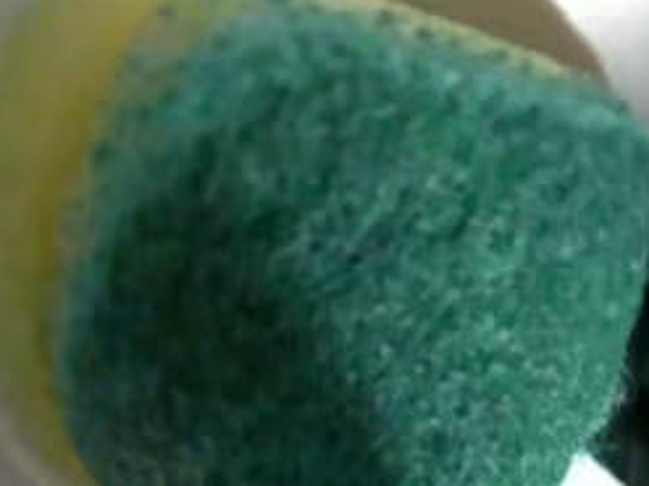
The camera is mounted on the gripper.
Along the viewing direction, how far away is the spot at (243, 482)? 6.9 centimeters.
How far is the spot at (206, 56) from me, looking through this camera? 6.5 centimeters.
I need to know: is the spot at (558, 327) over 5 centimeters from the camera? Yes.
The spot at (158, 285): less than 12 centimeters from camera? Yes.
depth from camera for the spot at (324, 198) 6.5 centimeters.
